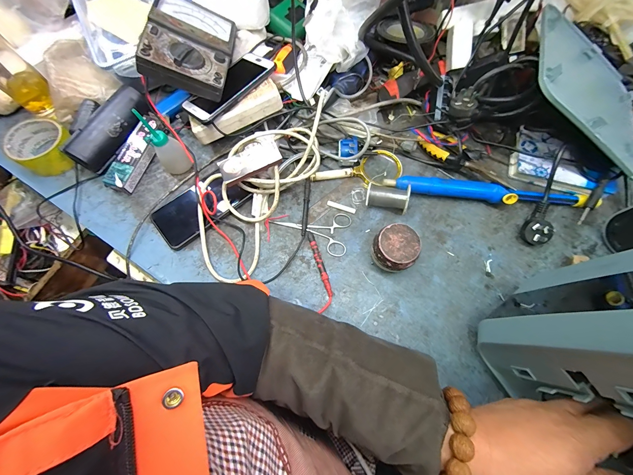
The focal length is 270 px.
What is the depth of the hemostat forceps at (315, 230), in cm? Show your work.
Opposite edges: (271, 223), (347, 214)
Physical span: about 11.7 cm
Span in the image = sqrt((347 - 271)^2 + (223 - 214)^2) = 77 px
Depth = focal length * physical span / span in the image = 270 * 11.7 / 77 = 41.0 cm
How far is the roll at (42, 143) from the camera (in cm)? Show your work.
Opposite edges: (3, 137), (69, 136)
Physical span: about 10.6 cm
Span in the image = sqrt((69 - 3)^2 + (137 - 136)^2) = 66 px
Depth = focal length * physical span / span in the image = 270 * 10.6 / 66 = 43.4 cm
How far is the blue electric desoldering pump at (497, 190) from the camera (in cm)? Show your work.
Opposite edges: (383, 180), (584, 204)
Physical span: about 31.4 cm
Span in the image = sqrt((584 - 383)^2 + (204 - 180)^2) = 202 px
Depth = focal length * physical span / span in the image = 270 * 31.4 / 202 = 42.0 cm
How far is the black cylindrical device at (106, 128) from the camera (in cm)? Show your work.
Opposite edges: (137, 87), (78, 163)
Physical span: about 16.0 cm
Span in the image = sqrt((137 - 78)^2 + (163 - 87)^2) = 96 px
Depth = focal length * physical span / span in the image = 270 * 16.0 / 96 = 45.0 cm
